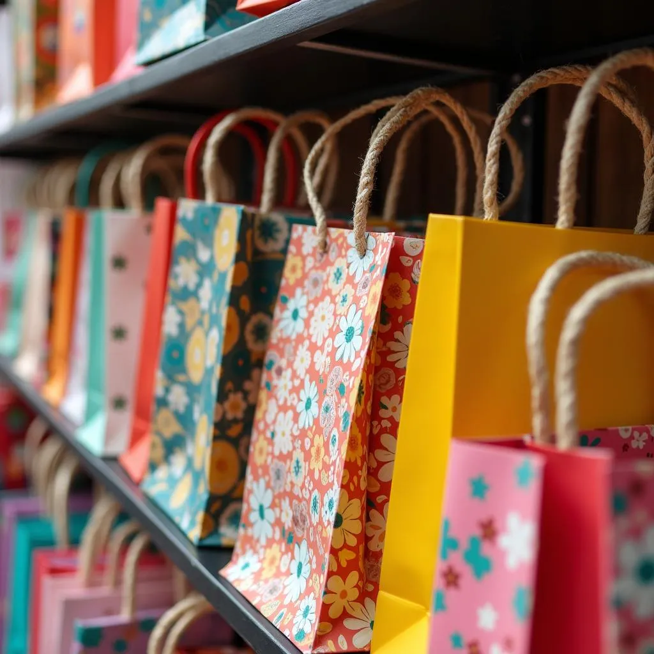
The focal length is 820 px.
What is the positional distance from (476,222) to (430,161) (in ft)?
2.30

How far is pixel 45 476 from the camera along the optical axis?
1653 mm

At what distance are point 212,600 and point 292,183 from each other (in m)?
0.53

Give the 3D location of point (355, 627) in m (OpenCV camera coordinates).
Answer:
(0.02, 0.24, 0.65)

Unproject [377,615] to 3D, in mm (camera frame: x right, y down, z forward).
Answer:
(36, 210, 594)

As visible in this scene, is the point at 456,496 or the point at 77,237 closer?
the point at 456,496

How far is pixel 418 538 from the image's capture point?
56 cm

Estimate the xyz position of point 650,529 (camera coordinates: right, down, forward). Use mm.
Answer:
(165, 103, 417)

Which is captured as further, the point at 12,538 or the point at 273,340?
the point at 12,538

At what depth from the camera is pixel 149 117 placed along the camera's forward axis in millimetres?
1303

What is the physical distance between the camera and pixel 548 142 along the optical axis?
101 centimetres

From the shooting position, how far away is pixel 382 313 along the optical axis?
659 mm

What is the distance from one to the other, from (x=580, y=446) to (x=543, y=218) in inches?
18.2

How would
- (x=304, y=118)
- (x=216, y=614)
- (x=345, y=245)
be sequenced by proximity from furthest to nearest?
1. (x=216, y=614)
2. (x=304, y=118)
3. (x=345, y=245)

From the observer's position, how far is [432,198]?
1.19 m

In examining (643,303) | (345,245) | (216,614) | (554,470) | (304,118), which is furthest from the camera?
(216,614)

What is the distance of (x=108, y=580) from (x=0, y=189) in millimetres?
1362

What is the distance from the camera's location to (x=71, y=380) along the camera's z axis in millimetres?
1462

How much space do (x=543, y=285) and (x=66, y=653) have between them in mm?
1018

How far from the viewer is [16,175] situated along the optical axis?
2.27 meters

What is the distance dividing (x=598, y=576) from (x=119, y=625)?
0.85 meters

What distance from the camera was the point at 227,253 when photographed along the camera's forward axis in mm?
870
